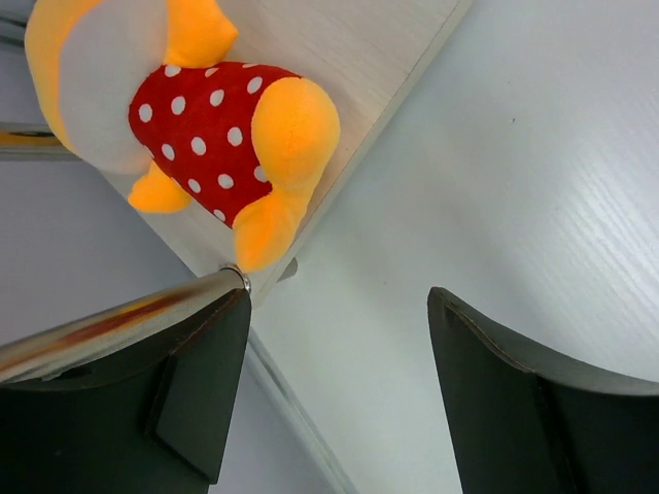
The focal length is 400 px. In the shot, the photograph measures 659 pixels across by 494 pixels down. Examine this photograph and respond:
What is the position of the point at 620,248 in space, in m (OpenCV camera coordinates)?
(0.164, 0.000, 0.228)

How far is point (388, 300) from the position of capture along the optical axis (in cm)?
30.0

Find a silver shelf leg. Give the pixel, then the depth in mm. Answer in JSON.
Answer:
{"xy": [113, 319], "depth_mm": 192}

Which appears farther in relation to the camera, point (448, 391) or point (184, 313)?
point (184, 313)

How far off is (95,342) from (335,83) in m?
0.175

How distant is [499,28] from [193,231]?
0.235m

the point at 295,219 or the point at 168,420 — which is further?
the point at 295,219

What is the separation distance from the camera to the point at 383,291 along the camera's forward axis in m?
0.300

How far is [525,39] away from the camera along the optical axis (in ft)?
0.753

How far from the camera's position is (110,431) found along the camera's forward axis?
0.062 m

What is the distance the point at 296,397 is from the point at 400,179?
219mm

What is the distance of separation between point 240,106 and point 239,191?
1.54 inches

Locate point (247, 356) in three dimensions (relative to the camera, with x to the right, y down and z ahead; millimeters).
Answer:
(-90, 112, 413)

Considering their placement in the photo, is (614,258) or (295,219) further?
(614,258)

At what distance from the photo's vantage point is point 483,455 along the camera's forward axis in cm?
9.3

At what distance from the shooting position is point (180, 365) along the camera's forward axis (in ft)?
0.286

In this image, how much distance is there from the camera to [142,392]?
0.234 feet

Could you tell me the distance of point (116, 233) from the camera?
405mm
